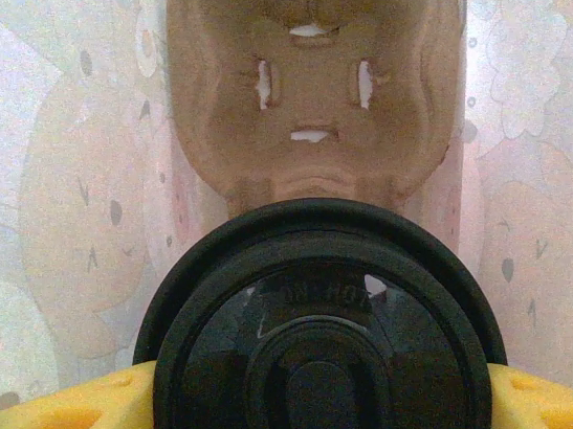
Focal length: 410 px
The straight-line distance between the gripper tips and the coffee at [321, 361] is 1.9 centimeters.
